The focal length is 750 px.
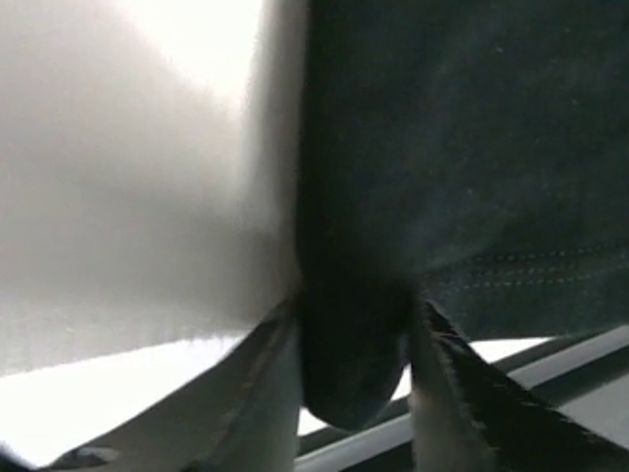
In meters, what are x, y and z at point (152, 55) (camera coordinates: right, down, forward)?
(-0.022, -0.024, 0.102)

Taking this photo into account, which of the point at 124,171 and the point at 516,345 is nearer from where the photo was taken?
the point at 124,171

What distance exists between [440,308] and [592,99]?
0.167ft

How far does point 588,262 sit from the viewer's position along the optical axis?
0.162 meters

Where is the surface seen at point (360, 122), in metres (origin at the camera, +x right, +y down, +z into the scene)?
(0.007, -0.018, 0.117)

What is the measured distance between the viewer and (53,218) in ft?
0.355

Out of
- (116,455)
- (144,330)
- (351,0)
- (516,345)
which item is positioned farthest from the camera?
(516,345)

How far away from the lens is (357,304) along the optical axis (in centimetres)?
13.8

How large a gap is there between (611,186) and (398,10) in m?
0.072

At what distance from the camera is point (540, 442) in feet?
0.257

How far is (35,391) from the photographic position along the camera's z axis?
126mm

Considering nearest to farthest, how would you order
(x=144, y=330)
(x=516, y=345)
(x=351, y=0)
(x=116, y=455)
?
(x=116, y=455) → (x=351, y=0) → (x=144, y=330) → (x=516, y=345)

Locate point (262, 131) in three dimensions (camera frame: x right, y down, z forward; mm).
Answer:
(-8, -16, 119)

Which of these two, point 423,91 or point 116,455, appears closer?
point 116,455

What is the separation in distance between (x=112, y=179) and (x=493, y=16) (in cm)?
6.5

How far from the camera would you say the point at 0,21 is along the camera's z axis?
0.292 ft

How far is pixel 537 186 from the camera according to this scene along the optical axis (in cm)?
14.8

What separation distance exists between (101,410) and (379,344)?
0.052 m

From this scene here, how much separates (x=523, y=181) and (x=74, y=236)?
84mm

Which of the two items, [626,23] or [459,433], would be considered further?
[626,23]

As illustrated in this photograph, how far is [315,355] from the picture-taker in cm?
14.4

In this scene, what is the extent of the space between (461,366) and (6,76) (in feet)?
0.233

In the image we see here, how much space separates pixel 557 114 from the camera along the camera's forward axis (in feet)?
0.462
